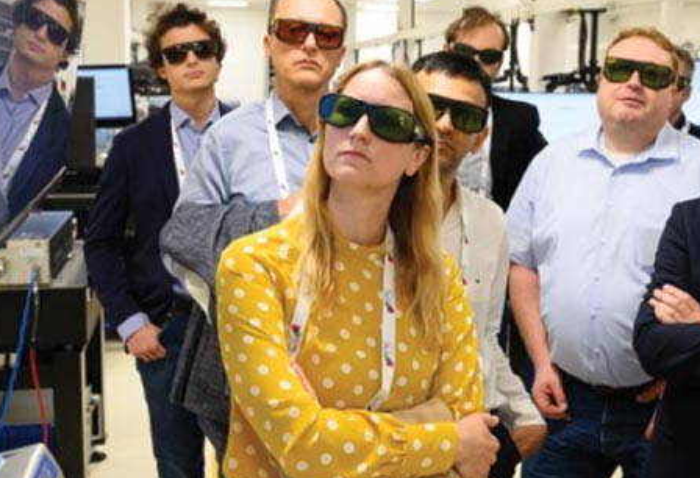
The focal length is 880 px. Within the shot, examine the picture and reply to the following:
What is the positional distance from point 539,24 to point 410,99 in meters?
6.85

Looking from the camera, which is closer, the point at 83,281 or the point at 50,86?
the point at 50,86

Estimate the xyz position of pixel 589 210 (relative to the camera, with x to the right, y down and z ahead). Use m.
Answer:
(0.60, -0.07, 2.16)

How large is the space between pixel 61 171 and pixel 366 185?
1.99ft

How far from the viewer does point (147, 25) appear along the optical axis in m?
2.61

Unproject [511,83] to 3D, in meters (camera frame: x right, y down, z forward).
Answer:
(1.15, -1.11, 6.21)

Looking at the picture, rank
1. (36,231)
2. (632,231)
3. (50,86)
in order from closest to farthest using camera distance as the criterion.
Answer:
(50,86) < (632,231) < (36,231)

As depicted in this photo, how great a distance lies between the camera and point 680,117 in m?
3.37

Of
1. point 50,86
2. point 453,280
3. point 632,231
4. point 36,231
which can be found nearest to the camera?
point 50,86

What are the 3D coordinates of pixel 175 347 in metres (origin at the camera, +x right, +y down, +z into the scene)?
(-0.43, 0.27, 2.24)

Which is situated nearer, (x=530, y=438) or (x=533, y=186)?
(x=530, y=438)

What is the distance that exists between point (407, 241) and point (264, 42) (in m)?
0.65

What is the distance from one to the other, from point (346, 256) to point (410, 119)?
254mm

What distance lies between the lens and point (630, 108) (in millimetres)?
2147

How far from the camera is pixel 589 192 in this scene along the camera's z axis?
218 centimetres

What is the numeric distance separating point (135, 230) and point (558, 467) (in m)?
1.25

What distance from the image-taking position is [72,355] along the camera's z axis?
2.83 metres

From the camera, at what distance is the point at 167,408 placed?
2.27 m

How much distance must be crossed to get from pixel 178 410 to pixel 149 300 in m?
0.30

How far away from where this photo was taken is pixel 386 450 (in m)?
1.36

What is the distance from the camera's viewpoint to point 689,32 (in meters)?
15.1

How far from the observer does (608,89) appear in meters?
2.20

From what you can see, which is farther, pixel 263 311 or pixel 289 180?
pixel 289 180
